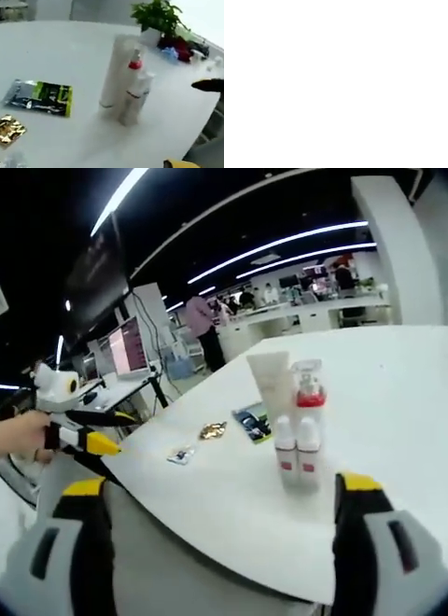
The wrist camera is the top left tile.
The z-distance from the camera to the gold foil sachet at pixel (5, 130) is 25.2 cm.
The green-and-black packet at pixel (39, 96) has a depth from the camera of 36.1 cm.
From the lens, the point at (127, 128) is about 35.9 cm away.
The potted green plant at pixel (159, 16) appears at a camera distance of 103.1 cm.
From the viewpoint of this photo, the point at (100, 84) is 49.2 cm away.
